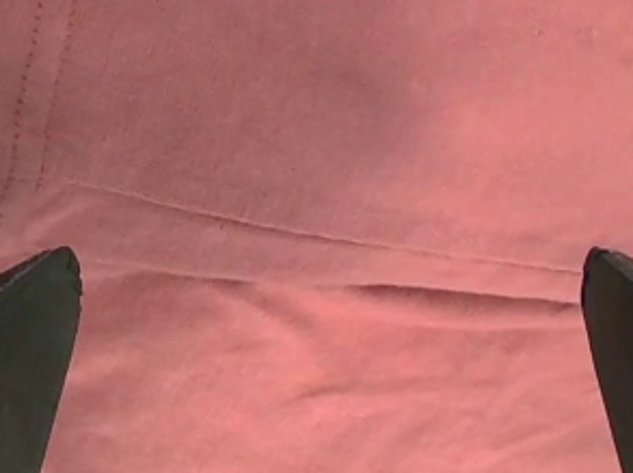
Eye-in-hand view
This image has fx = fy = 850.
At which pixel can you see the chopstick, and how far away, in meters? I don't see any chopstick in this image.
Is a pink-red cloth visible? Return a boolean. true
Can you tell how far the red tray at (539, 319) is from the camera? I can't see the red tray here.
